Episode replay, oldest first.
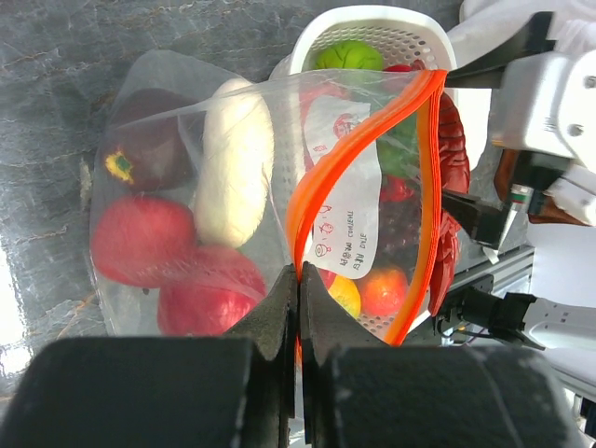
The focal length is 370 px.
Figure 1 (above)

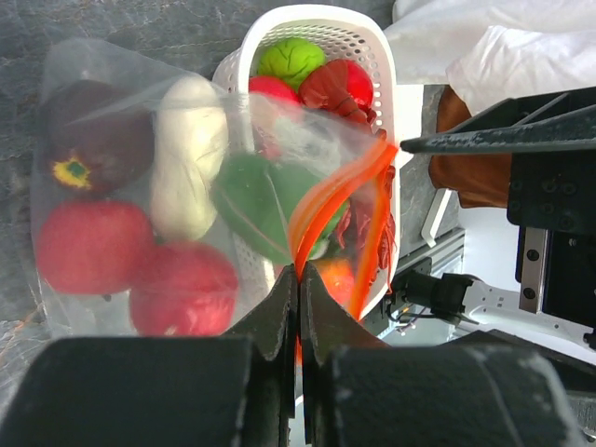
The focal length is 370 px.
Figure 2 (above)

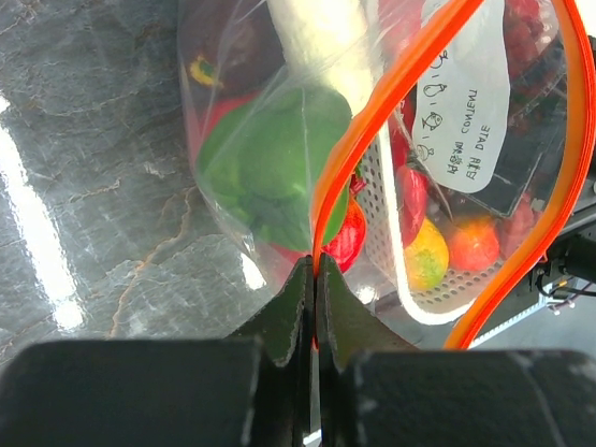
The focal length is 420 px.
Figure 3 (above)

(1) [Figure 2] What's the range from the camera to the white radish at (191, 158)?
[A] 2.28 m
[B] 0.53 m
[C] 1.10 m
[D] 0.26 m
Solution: [D] 0.26 m
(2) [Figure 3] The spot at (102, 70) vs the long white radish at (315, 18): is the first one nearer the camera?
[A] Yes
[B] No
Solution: [B] No
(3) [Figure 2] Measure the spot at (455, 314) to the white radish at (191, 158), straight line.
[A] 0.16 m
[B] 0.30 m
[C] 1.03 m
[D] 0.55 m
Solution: [D] 0.55 m
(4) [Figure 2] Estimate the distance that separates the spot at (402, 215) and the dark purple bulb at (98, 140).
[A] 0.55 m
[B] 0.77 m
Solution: [A] 0.55 m
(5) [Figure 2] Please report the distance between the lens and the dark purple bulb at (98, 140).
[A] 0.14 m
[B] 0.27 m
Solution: [B] 0.27 m
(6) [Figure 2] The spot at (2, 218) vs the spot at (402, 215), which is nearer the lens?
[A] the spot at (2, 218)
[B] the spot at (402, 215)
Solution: [A] the spot at (2, 218)
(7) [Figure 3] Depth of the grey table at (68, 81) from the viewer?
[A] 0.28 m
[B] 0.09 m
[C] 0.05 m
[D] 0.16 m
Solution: [A] 0.28 m
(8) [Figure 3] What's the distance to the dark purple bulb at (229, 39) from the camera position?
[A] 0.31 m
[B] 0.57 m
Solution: [A] 0.31 m
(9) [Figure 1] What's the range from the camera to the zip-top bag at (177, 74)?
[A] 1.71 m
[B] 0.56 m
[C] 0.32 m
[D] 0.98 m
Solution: [C] 0.32 m
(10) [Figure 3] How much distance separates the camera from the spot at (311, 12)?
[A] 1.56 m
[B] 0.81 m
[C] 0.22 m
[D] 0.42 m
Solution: [C] 0.22 m
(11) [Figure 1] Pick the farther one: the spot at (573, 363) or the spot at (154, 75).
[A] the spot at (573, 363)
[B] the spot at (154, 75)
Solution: [A] the spot at (573, 363)
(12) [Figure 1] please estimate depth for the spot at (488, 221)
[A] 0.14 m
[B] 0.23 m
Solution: [B] 0.23 m
